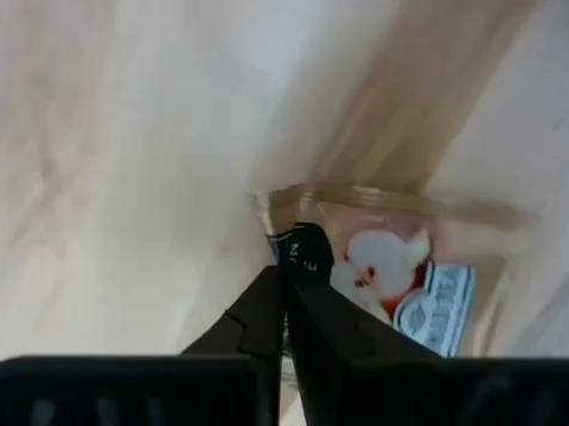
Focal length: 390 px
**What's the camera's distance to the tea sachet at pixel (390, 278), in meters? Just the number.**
0.11

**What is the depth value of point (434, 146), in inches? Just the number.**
4

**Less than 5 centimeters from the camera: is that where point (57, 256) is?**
No

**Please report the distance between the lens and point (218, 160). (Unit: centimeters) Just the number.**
11

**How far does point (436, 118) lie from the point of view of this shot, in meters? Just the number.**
0.10

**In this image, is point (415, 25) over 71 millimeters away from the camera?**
Yes

